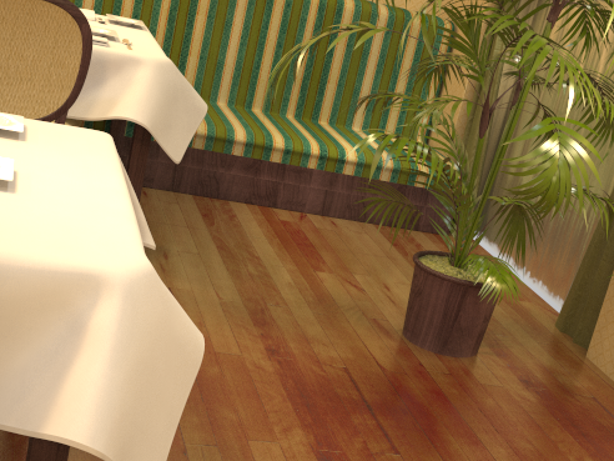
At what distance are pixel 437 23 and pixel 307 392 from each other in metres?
3.22

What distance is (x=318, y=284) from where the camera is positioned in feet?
14.6

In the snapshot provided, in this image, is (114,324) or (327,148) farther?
(327,148)

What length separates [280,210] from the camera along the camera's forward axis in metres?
5.45

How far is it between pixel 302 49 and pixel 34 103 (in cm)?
96

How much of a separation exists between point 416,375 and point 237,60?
265cm

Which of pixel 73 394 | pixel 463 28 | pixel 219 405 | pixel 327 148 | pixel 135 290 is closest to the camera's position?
pixel 73 394

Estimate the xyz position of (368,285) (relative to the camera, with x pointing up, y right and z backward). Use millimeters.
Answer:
(-229, 256, -4581)

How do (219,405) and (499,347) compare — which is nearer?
(219,405)

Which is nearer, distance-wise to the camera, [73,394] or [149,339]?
[73,394]

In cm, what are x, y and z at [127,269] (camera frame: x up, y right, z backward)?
(-6, -28, -176)

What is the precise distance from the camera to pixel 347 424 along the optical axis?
10.5 feet

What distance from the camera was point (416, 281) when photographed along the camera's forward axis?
399 cm

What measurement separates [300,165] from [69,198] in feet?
11.2

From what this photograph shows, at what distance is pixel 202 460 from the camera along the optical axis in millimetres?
2798

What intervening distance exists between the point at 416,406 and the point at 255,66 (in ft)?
9.44

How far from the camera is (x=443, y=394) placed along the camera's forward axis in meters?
3.60

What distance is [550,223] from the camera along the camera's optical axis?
202 inches

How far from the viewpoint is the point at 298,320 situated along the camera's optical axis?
13.0 ft

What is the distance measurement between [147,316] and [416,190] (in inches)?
156

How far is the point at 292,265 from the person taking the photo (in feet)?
15.1

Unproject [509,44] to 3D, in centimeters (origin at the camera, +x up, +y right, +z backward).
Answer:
(58, 63, -349)

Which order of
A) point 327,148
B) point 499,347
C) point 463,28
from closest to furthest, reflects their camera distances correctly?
point 463,28, point 499,347, point 327,148
